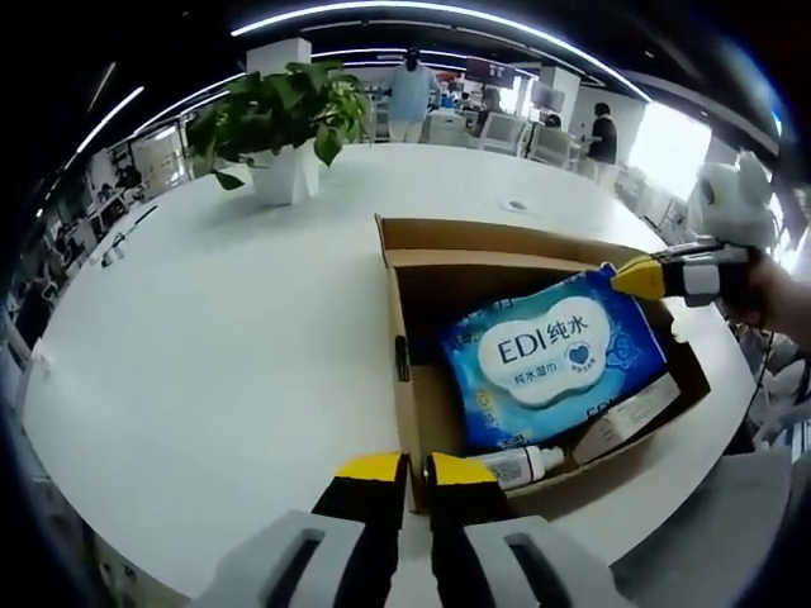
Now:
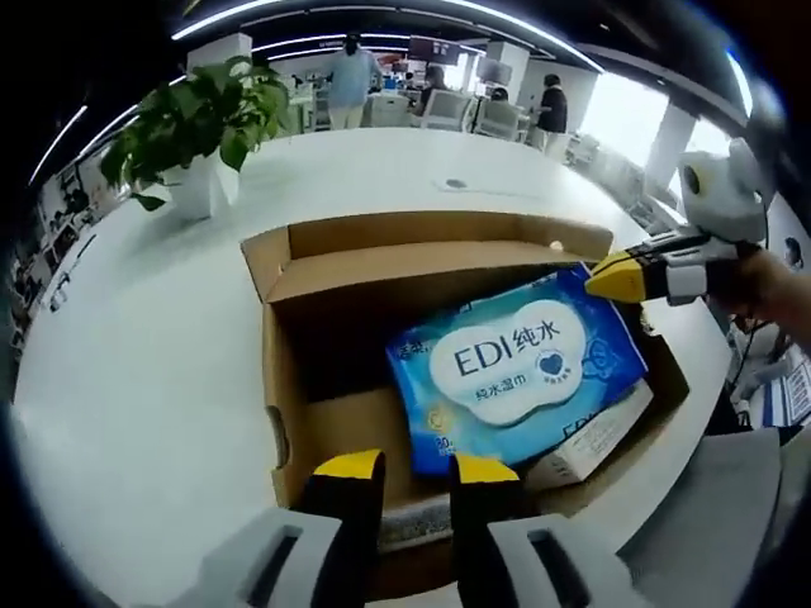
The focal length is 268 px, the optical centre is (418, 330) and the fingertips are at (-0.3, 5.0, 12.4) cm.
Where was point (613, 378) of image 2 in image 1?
[633, 368]
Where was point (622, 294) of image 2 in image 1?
[643, 291]
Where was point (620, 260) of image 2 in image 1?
[643, 261]
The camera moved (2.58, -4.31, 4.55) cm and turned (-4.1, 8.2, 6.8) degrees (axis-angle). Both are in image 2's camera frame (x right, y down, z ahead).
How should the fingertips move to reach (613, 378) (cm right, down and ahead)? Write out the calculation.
In image 1: (633, 368)
Lens distortion: too large to triangulate
Depth: about 14.7 cm
Right of the camera: about 13.6 cm
Down from the camera: about 3.3 cm
From the fingertips = (right, down, depth) - fingertips = (13.6, 3.3, 14.7) - (-0.3, 5.0, 12.4) = (13.9, -1.7, 2.3) cm
Would the fingertips close on that exact spot? no
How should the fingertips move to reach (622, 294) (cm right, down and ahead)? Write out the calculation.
In image 1: (643, 291)
Lens distortion: too large to triangulate
Depth: about 14.7 cm
Right of the camera: about 14.5 cm
Down from the camera: about -2.6 cm
From the fingertips = (right, down, depth) - fingertips = (14.5, -2.6, 14.7) - (-0.3, 5.0, 12.4) = (14.8, -7.6, 2.3) cm
Would the fingertips close on that exact spot? no
